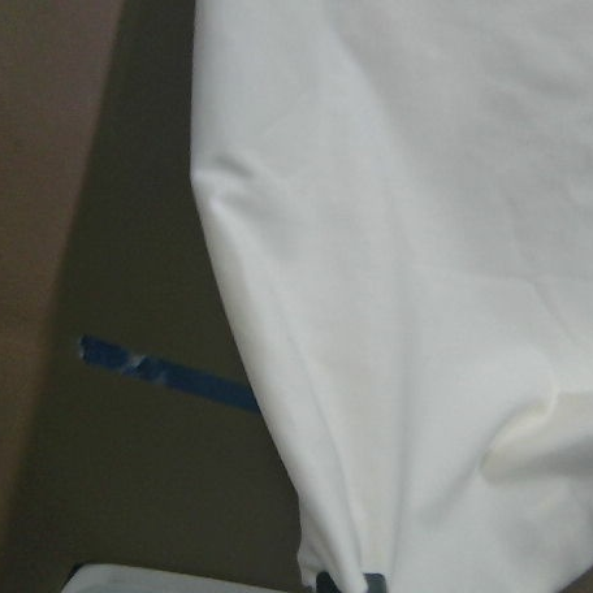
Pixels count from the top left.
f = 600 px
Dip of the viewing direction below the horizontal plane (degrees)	71°
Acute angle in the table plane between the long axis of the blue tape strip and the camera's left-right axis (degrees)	22°
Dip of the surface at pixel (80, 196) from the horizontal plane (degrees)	0°
